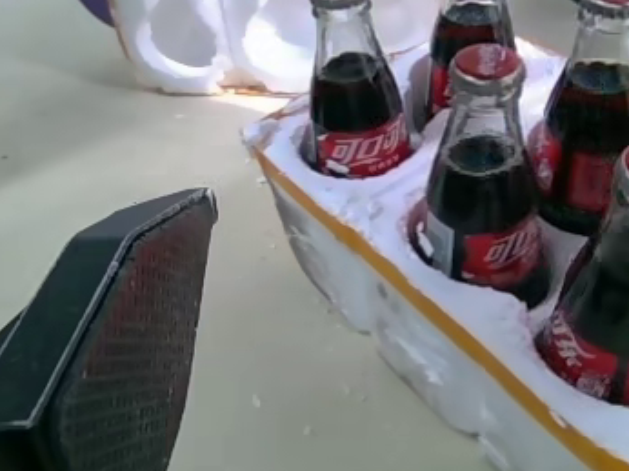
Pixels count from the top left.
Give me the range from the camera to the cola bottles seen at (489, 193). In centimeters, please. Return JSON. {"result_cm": 27.9}
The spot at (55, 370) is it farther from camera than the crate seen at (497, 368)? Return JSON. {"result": false}
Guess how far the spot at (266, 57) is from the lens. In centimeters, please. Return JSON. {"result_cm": 55.0}
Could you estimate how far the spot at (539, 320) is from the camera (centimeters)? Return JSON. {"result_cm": 30.0}
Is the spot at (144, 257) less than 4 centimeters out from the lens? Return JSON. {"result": false}
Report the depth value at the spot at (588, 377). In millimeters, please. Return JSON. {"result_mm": 259}
